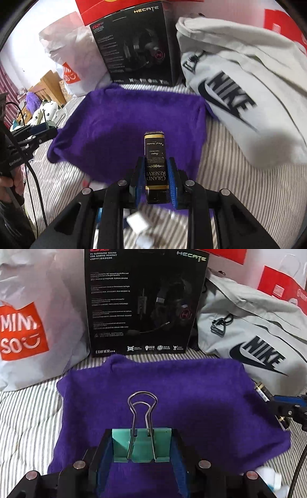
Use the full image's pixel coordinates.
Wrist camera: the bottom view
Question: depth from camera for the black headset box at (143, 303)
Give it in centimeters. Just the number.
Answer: 27.4

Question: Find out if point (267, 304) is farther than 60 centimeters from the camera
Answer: no

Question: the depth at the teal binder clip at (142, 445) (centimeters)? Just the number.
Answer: 10.5

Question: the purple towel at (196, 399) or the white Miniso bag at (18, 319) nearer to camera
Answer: white Miniso bag

